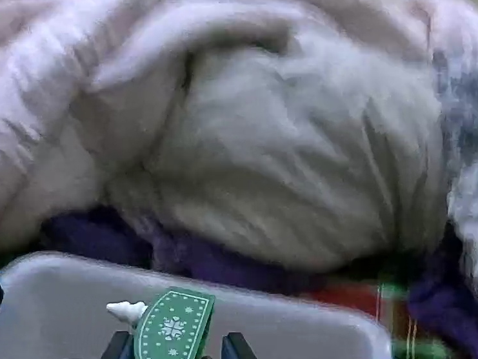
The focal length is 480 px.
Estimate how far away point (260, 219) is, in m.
0.523
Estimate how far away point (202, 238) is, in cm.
57.4
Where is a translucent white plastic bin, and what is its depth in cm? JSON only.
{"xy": [53, 315], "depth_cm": 37.5}
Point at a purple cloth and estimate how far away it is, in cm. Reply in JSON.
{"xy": [95, 233], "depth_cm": 58.1}
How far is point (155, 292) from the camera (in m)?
0.345
